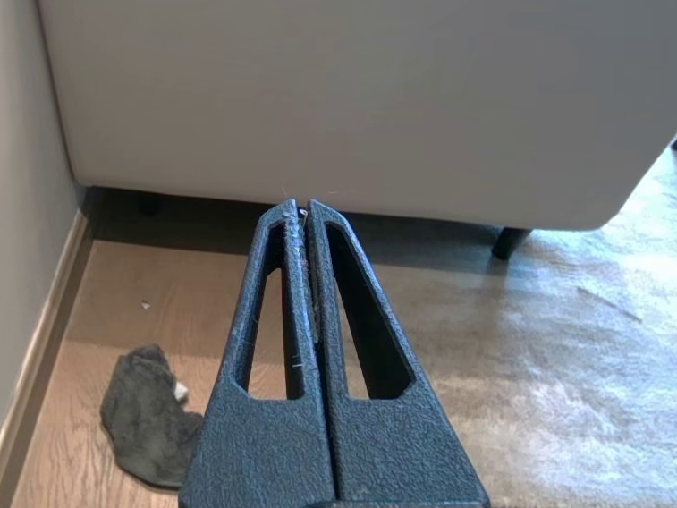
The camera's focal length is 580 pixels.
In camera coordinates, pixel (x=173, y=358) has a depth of 84.9 centimetres.
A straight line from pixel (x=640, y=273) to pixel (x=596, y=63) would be 54.9 centimetres long.
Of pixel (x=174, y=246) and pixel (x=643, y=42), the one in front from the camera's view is pixel (x=643, y=42).
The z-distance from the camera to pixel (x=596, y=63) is 75.2 centimetres.
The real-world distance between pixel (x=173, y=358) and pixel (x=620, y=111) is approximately 69.4 centimetres.
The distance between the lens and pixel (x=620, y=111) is 80.9 centimetres.
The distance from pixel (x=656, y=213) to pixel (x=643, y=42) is 65.3 centimetres.
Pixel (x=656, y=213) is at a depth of 129.8 centimetres.
